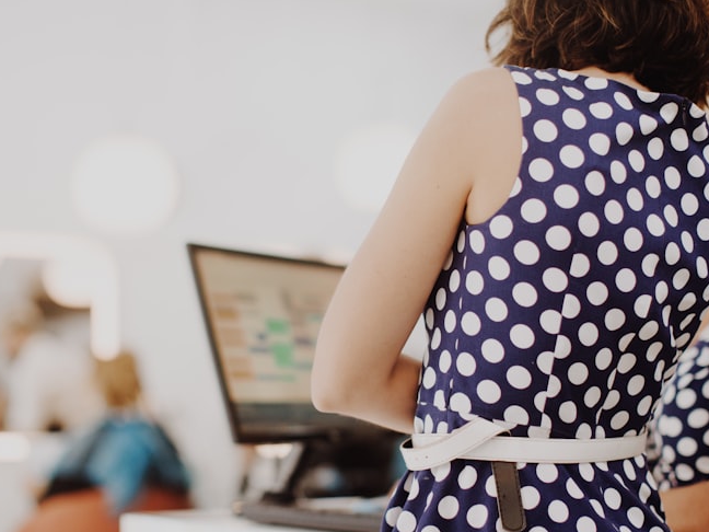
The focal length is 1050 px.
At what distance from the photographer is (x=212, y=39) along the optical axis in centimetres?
558

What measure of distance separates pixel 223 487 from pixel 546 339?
4668 mm

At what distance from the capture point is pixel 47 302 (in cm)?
497

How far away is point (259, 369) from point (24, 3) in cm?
380

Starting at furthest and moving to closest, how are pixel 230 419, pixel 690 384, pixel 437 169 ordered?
pixel 230 419 → pixel 690 384 → pixel 437 169

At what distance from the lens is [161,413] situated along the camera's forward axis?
5258 mm

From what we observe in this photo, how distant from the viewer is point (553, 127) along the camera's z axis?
948 mm

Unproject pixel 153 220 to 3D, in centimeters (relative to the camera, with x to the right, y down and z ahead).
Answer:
(-102, -23, 534)

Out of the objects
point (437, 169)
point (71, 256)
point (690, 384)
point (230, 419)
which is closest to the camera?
point (437, 169)

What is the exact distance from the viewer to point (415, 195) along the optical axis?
941 mm

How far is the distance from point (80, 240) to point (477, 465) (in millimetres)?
4432

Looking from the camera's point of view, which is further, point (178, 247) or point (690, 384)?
point (178, 247)

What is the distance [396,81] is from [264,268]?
4.45m

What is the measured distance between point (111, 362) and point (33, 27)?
167cm

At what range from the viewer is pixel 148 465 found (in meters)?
4.42

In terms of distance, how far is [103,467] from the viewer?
174 inches

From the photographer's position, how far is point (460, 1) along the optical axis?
6.21 m

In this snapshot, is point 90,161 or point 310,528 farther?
point 90,161

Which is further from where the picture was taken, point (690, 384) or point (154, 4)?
point (154, 4)

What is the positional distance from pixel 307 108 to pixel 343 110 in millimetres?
226

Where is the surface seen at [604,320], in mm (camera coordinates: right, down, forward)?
(226, 49, 956)

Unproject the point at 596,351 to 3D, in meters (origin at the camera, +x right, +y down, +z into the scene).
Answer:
(0.22, 0.08, 0.96)

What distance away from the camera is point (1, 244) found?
4.89 m
